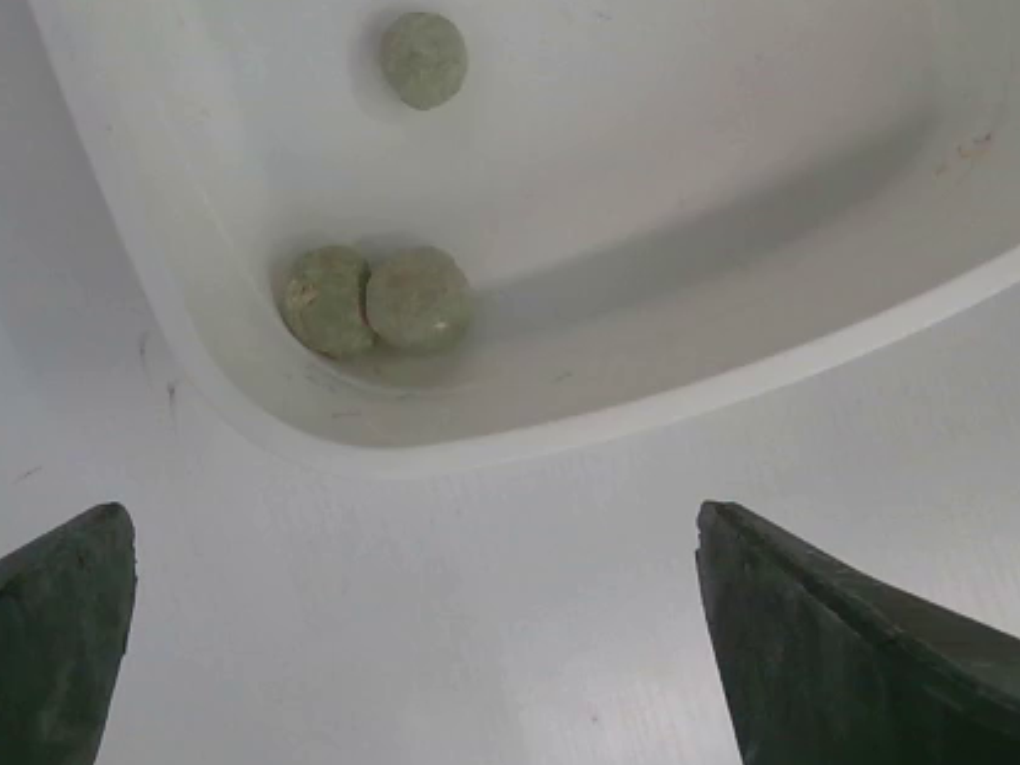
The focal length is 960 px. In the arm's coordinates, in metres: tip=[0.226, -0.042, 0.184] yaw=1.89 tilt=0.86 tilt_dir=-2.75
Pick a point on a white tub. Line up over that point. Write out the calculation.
White tub: at (817, 75)
Spot straight below the gripper: (447, 473)
Offset right in the picture ~ 0.116 m
Offset up in the picture ~ 0.122 m
Picture right, in the arm's axes = (cos(yaw), sin(yaw)) = (cos(1.89), sin(1.89)) = (-0.314, 0.949)
Picture up, in the arm's axes = (-sin(yaw), cos(yaw)) = (-0.949, -0.314)
Move = offset right * picture right + offset up * picture up = 0.116 * (-0.314, 0.949) + 0.122 * (-0.949, -0.314) = (-0.152, 0.072) m
Goal = tip + move = (0.226, -0.042) + (-0.152, 0.072) = (0.074, 0.030) m
Length of the move = sqrt((-0.152)**2 + 0.072**2) = 0.168 m
Already lined up (within 0.02 m)? 0.168 >= 0.02, so no
